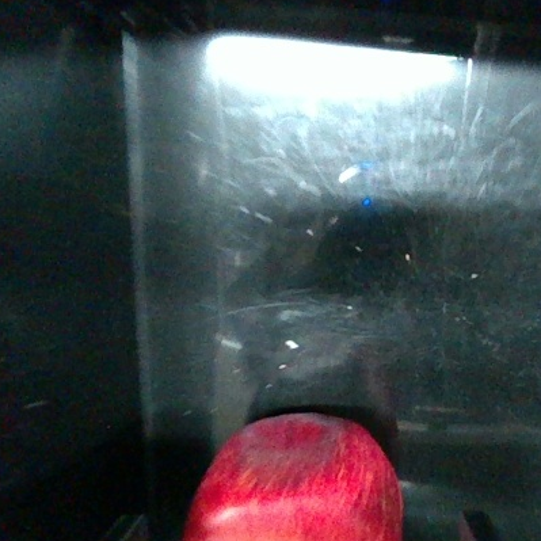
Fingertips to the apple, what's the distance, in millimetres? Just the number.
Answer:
27
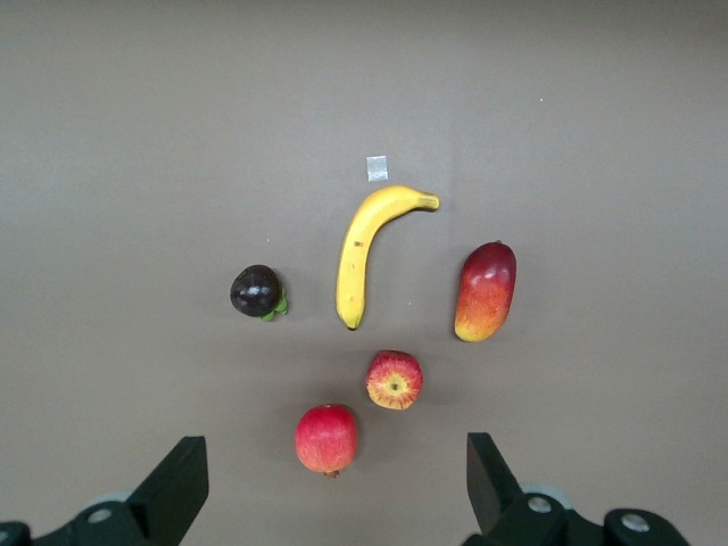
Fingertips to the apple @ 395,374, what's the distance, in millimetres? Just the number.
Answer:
344
